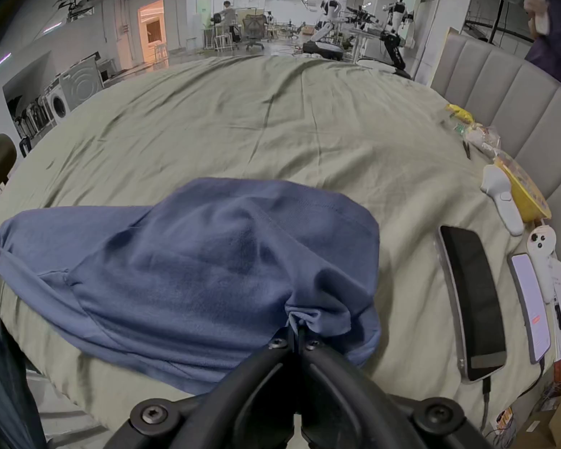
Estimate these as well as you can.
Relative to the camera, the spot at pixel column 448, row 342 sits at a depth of 11.3 cm.
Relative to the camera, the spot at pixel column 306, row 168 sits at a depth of 22.6 cm.
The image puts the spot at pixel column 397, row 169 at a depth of 23.7 cm.
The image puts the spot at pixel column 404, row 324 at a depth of 12.6 cm.
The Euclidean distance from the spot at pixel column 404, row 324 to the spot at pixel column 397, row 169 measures 19.7 cm.
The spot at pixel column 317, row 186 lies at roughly 20.8 cm from the camera.
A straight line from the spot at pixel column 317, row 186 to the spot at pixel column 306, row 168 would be 3.1 cm long.
